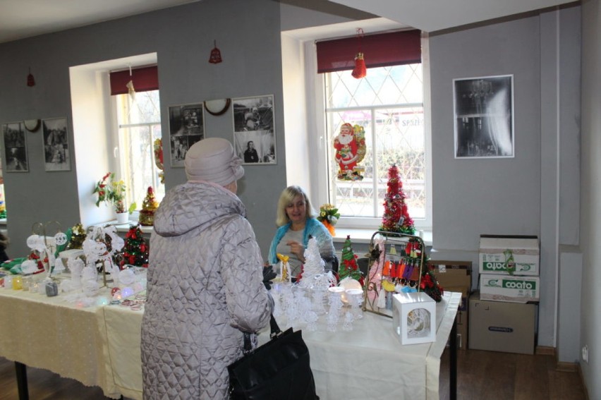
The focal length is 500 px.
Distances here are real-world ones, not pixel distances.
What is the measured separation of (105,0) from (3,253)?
239 centimetres

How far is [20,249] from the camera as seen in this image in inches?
243

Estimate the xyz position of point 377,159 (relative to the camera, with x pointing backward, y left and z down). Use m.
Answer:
(-4.56, -0.70, -0.37)

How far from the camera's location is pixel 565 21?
3.35m

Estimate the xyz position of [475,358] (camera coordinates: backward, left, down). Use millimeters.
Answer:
(-3506, -1225, 1109)

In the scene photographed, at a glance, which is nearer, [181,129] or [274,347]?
[274,347]

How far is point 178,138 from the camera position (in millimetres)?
5004

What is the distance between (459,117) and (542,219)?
3.08 ft

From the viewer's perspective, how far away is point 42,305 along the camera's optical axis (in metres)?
2.78

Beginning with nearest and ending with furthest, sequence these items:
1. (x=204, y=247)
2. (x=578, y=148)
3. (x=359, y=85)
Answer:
(x=204, y=247) → (x=578, y=148) → (x=359, y=85)

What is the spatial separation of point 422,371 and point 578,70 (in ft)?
8.25

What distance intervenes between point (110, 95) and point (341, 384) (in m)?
5.08

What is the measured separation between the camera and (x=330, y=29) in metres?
4.26

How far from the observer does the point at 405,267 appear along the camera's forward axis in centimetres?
228

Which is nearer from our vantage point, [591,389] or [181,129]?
[591,389]

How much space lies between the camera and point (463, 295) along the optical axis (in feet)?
11.9

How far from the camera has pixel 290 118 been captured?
450 centimetres

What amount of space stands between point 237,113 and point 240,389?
330cm

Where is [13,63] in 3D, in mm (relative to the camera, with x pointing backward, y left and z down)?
(-5969, 3420, -1628)

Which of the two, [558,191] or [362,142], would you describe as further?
[362,142]

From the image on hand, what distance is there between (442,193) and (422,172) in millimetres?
599

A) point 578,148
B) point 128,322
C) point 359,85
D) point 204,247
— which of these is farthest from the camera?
point 359,85

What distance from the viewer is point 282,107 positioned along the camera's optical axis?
4.40 m
